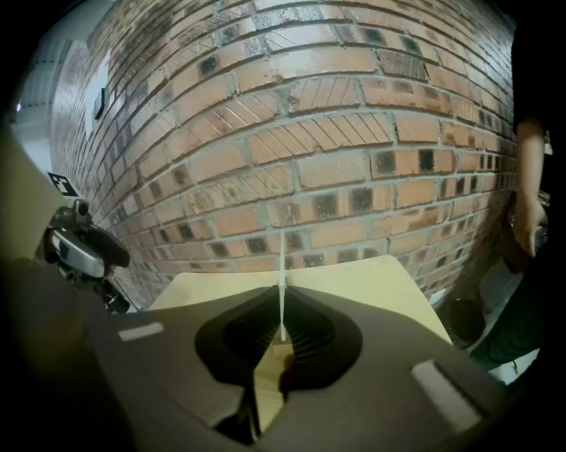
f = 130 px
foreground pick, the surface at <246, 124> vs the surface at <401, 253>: The surface at <246, 124>
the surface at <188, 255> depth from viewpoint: 12.8 inches
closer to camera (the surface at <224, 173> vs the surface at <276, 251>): The surface at <224, 173>
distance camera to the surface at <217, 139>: 7.6 inches
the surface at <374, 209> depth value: 8.6 inches
